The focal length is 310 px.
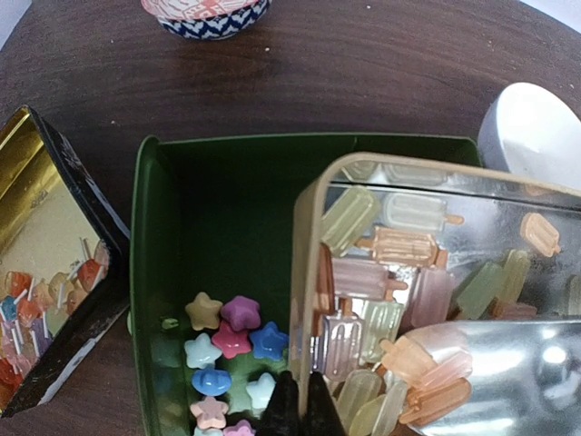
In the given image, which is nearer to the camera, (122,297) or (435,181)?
(435,181)

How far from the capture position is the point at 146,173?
0.452 ft

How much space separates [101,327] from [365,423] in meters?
0.17

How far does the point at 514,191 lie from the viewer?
0.367ft

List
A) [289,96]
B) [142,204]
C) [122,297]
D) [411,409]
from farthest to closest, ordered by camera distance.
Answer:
[289,96] > [122,297] > [142,204] > [411,409]

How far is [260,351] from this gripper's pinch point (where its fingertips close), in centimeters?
8.1

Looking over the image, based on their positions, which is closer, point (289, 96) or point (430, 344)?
point (430, 344)

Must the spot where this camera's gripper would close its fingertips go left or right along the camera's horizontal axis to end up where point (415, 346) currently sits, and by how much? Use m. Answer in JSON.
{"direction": "right", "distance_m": 0.046}

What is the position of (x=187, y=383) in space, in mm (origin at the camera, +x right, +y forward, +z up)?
(-69, 164, -97)

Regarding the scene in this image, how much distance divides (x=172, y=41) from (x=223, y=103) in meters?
0.10

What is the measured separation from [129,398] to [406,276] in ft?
0.65

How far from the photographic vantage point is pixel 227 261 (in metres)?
0.19

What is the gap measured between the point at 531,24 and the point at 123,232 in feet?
1.74

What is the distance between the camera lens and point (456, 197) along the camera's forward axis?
0.12 m

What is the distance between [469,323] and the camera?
0.382 feet

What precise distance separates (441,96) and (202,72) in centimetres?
20.4

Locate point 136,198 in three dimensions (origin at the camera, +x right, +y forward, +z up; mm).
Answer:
(-75, 127, 13)

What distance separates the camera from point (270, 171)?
191mm

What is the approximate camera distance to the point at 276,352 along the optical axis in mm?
170

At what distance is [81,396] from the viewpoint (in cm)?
16.5

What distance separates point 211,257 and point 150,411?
0.10 meters

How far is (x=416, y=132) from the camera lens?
22.0 centimetres

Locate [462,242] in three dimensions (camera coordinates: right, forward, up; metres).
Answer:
(0.070, 0.118, -0.006)

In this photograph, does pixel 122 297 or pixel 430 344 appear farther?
pixel 122 297

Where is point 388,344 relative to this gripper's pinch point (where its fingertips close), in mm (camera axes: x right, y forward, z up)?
(35, 18, 7)

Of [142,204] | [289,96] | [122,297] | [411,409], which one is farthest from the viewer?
[289,96]

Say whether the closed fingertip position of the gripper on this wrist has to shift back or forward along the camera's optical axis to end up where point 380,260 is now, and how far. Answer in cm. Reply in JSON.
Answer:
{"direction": "forward", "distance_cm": 2.0}
